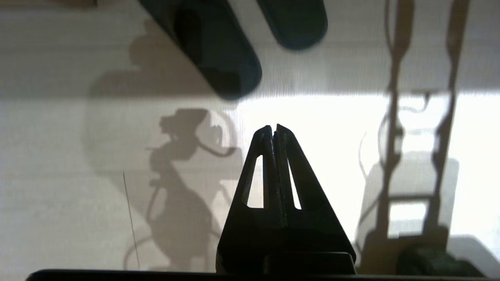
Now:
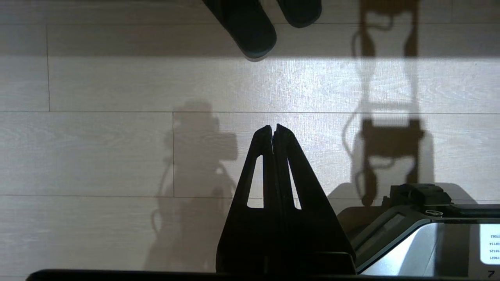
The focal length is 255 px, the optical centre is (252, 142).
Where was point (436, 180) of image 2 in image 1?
[451, 235]
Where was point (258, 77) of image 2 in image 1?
[237, 123]
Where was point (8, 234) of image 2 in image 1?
out of view
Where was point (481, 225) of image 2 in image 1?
out of view
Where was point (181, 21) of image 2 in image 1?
[117, 43]
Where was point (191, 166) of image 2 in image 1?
[157, 236]
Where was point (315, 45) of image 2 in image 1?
[316, 78]
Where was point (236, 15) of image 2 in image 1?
[200, 37]
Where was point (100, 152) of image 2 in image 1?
[31, 225]
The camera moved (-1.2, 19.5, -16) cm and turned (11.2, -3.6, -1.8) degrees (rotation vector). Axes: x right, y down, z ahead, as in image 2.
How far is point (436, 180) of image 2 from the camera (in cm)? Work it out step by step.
Match in image 1: (451, 235)
Lens distortion: small
Corrected for the turn = (451, 235) rotated by (-11.2, 3.6, 1.8) degrees = (497, 312)
Shift in y = 312 - 180 = 132 px
Pixels from centre = 312 - 142 = 170 px
Depth = (focal length × move down - pixels from centre × move ahead) / shift = (255 × 19.5 - 170 × (-16)) / 132 = (4972.5 - (-2720)) / 132 = 7692.5 / 132 = 58.3 cm
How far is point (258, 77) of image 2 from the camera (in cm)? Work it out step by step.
Match in image 1: (237, 123)
Lens distortion: small
Corrected for the turn = (237, 123) rotated by (-11.2, 3.6, 1.8) degrees = (253, 173)
Shift in y = 173 - 77 = 96 px
Pixels from centre = 173 - 142 = 31 px
Depth = (focal length × move down - pixels from centre × move ahead) / shift = (255 × 19.5 - 31 × (-16)) / 96 = (4972.5 - (-496)) / 96 = 5468.5 / 96 = 57.0 cm
